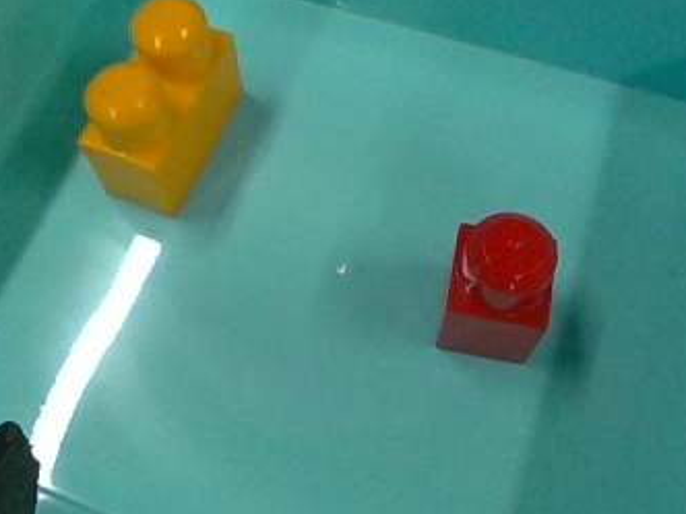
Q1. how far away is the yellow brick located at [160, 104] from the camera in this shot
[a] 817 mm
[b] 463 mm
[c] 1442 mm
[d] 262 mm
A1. d

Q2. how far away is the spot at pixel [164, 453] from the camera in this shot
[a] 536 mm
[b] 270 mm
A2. b

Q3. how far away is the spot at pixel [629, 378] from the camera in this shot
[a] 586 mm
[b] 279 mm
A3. b

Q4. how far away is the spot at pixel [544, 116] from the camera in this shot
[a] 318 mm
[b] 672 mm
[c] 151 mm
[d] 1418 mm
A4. a

